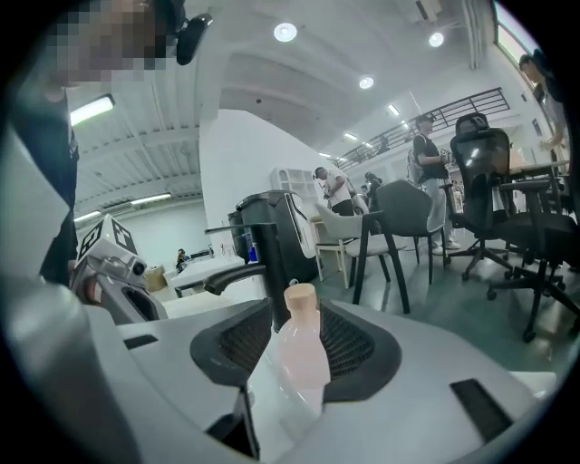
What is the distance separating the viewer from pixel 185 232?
365.7cm

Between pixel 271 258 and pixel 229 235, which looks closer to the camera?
pixel 271 258

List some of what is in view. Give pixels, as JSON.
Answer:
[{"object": "pink bottle", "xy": [296, 349]}]

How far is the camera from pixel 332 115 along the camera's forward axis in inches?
192.62

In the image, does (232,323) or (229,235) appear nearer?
(232,323)

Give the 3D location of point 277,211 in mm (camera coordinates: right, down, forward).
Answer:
(-150, -202, 1328)

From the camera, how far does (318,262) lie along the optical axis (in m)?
1.407

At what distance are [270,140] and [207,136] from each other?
5.729ft

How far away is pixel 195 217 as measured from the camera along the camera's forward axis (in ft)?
12.675

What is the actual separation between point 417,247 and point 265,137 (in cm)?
345.0

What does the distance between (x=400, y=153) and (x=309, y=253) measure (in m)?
5.227

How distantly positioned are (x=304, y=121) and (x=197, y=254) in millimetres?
6675

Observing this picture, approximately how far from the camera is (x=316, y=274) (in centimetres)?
151.4

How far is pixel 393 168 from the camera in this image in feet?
13.505

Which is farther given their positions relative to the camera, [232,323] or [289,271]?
[289,271]

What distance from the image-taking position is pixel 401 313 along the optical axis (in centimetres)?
63.8

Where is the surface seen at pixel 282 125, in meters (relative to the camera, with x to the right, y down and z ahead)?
(-0.487, -4.846, 5.268)

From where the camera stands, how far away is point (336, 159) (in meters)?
6.359
